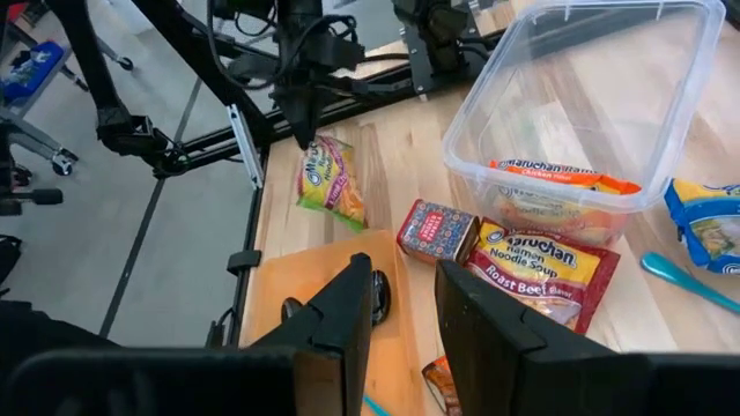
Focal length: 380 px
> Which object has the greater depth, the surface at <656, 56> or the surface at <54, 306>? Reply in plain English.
That would be the surface at <54, 306>.
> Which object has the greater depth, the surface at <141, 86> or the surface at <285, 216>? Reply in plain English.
That would be the surface at <141, 86>.
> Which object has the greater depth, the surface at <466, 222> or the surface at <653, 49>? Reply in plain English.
That would be the surface at <653, 49>.
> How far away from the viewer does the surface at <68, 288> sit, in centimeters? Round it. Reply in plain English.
214 cm, roughly.
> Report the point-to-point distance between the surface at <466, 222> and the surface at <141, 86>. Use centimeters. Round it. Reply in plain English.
Just about 379 cm.
